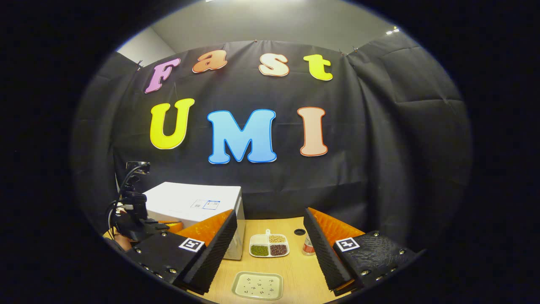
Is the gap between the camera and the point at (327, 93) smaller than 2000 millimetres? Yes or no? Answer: yes
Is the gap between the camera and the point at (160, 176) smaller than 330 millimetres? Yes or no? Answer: no
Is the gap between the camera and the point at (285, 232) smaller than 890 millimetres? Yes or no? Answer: yes
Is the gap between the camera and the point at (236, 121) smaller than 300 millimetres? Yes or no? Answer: no
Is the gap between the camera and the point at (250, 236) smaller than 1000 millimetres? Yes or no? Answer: yes
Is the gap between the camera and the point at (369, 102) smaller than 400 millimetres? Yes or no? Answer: no
